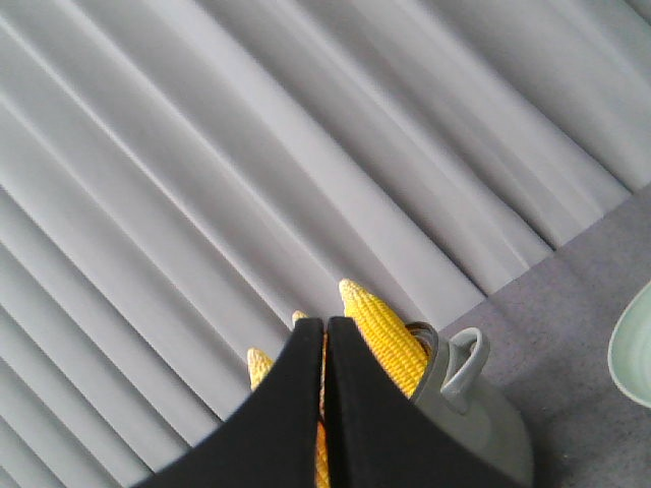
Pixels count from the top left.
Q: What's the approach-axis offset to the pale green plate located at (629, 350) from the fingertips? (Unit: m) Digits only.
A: 0.254
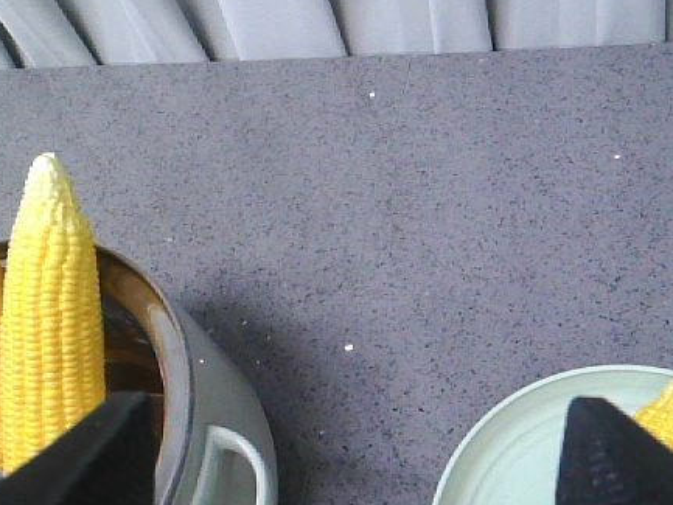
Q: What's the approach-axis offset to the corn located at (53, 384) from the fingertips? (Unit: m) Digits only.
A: 0.209
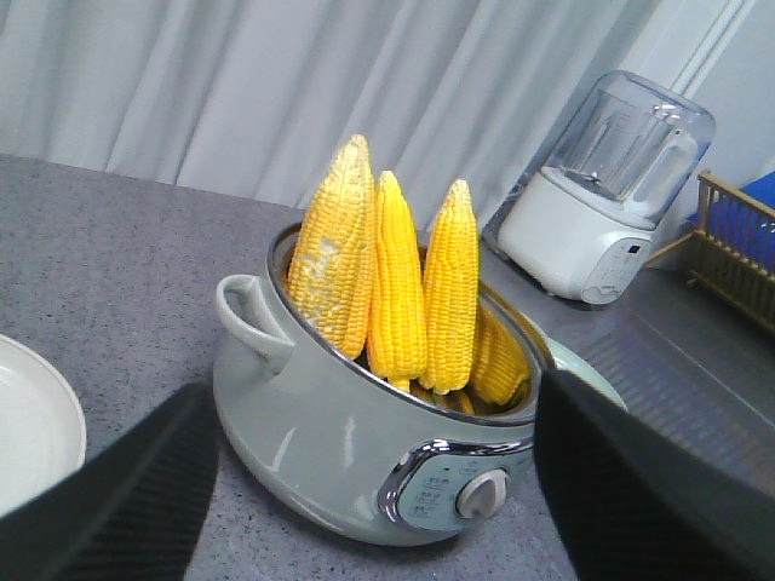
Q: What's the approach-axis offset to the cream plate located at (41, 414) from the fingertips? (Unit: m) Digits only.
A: 0.215
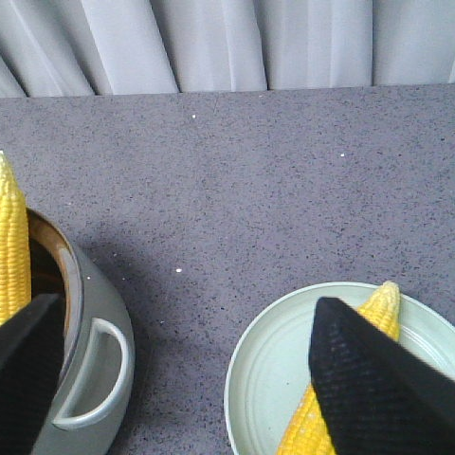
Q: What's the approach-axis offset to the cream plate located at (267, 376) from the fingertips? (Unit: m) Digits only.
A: 0.215
